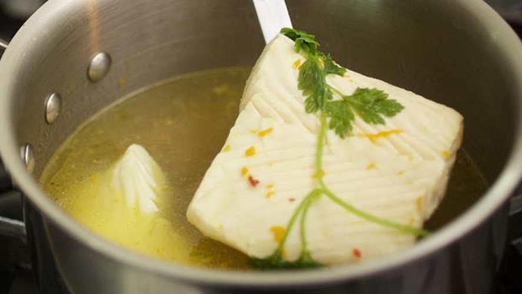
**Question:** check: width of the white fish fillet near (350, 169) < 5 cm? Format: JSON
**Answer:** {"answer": false}

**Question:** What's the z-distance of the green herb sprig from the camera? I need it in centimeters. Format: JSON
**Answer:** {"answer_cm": 47.8}

